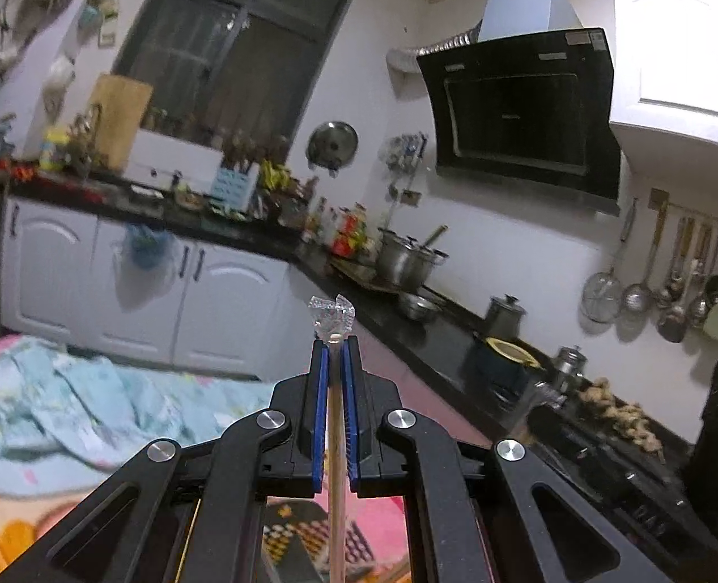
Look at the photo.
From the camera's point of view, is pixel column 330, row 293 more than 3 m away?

No.

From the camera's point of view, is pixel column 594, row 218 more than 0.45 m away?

Yes.

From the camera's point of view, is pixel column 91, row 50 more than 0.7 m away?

Yes.

